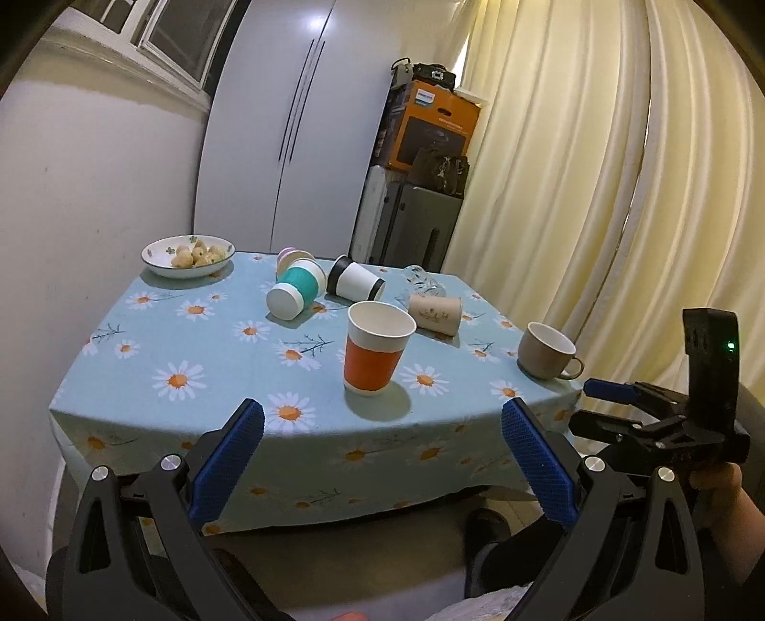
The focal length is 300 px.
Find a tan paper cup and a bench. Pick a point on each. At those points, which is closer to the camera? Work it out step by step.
Tan paper cup: at (436, 312), depth ≈ 48.3 cm
Bench: at (158, 335), depth ≈ 30.9 cm
Depths: 30.9 < 48.3
Closer to the camera: bench
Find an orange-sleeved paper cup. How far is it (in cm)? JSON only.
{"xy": [377, 351], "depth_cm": 29.5}
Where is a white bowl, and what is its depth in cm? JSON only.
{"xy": [189, 256], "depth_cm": 46.1}
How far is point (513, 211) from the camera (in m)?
1.204
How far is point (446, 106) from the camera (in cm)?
128.0
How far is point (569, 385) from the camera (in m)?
0.463
